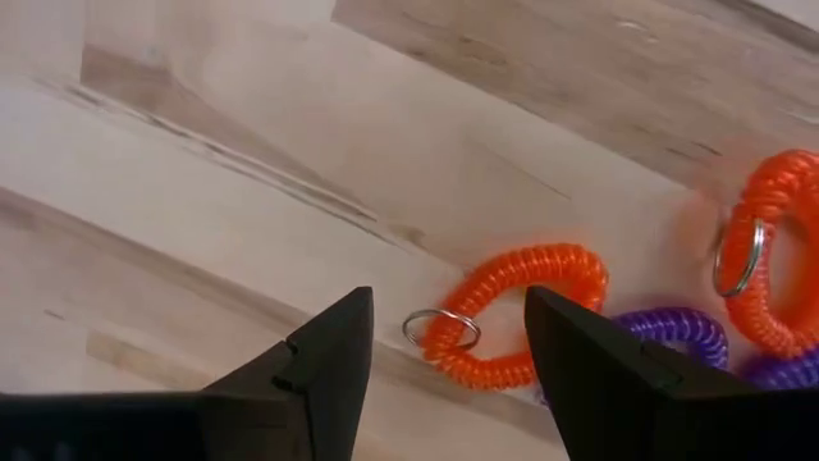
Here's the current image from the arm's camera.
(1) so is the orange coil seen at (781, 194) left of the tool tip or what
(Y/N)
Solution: N.
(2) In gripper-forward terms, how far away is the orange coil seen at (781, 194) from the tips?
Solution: Depth-wise, along the approach, the orange coil seen at (781, 194) lies in front of the fingers by 1.0 cm.
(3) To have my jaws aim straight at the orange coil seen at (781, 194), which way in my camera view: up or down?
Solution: To face the orange coil seen at (781, 194) head-on, the arm should shift in its camera frame up.
